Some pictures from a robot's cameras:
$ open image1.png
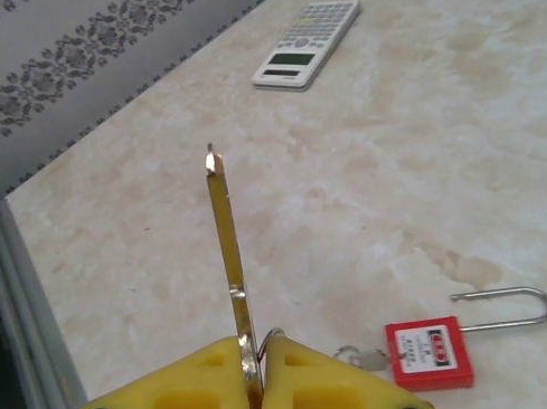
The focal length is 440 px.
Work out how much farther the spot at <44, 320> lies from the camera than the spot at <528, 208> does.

Relative to the spot at <528, 208>, the spot at <44, 320> is further back by 9.6cm.

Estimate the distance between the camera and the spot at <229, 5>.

The z-distance from the camera to the spot at <229, 5> is 76.1cm.

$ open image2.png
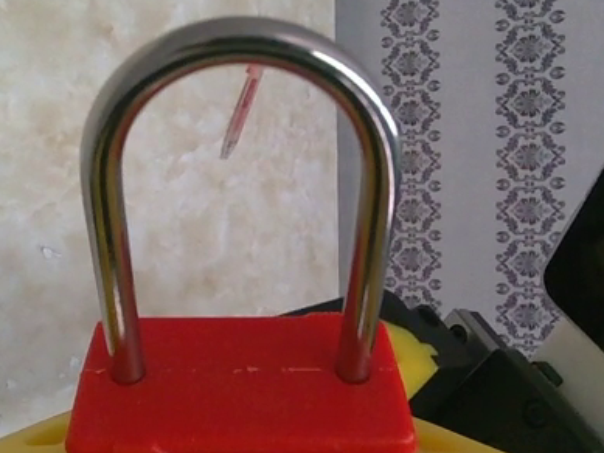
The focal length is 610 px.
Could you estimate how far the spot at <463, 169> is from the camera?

The depth of the spot at <463, 169> is 73.8cm.

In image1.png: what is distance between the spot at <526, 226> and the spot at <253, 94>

In the real scene, the spot at <526, 226> and the spot at <253, 94> are separated by 33.8cm, point to point.

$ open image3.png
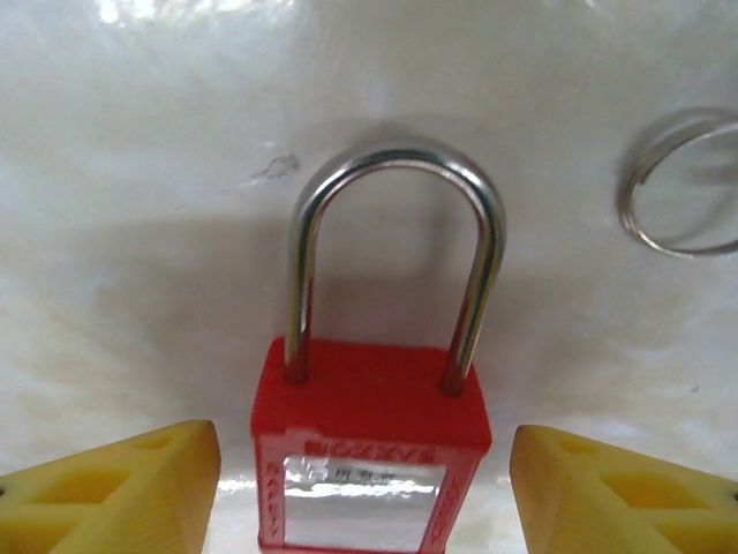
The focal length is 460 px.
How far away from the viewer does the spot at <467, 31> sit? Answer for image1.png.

The spot at <467, 31> has a depth from the camera of 48.6cm.

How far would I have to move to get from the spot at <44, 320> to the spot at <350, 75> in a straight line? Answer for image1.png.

In the real scene, the spot at <44, 320> and the spot at <350, 75> are separated by 42.0cm, point to point.

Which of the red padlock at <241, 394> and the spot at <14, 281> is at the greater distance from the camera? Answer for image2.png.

Of the two, the red padlock at <241, 394> and the spot at <14, 281>, the farther is the spot at <14, 281>.

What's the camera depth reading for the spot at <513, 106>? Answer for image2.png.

By my estimate, the spot at <513, 106> is 71.1cm from the camera.

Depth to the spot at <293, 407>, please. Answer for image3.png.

The spot at <293, 407> has a depth from the camera of 7.3cm.

